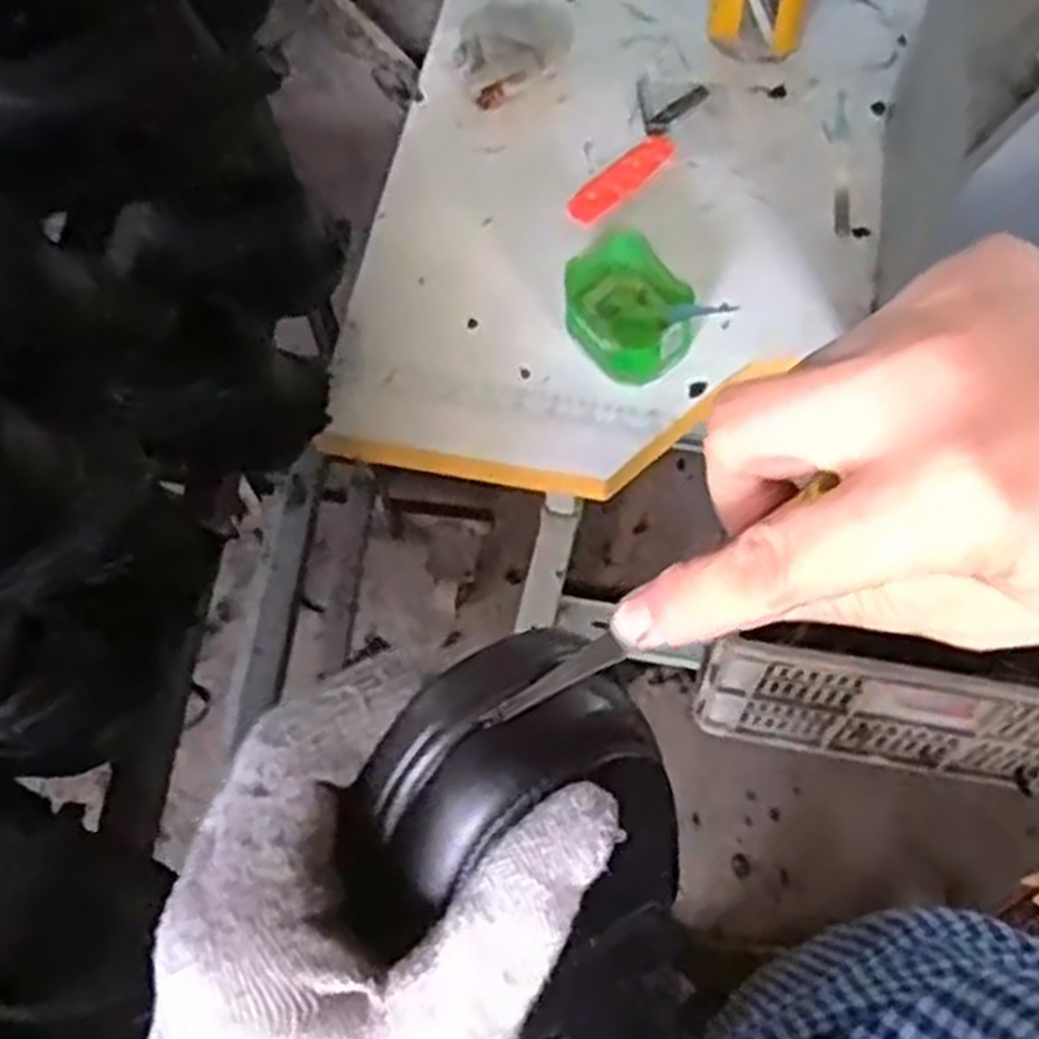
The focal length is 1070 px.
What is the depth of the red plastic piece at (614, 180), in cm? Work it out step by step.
Endpoints: (571, 219), (672, 140)
True size ≈ 10.7 cm
Size in the image = √((672 - 571)² + (219 - 140)²) = 128 px
Distance from the camera = focal length · true size / size in the image = 1070 · 10.7 / 128 = 89.4 cm
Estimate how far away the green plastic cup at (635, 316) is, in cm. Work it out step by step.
Endpoints: (574, 256), (676, 364)
True size ≈ 11.1 cm
Size in the image = √((676 - 574)² + (364 - 256)²) = 149 px
Distance from the camera = focal length · true size / size in the image = 1070 · 11.1 / 149 = 79.7 cm
